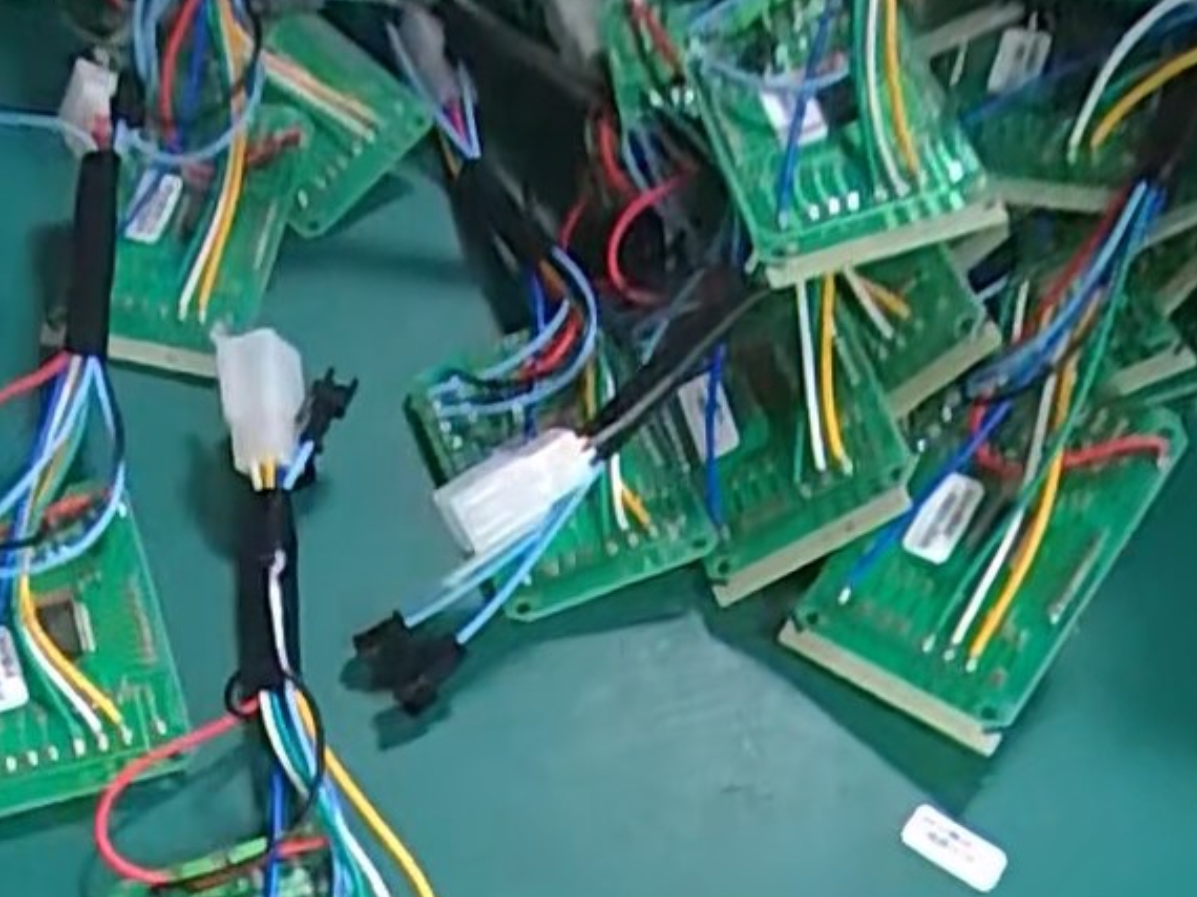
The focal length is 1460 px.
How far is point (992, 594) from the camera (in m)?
0.294
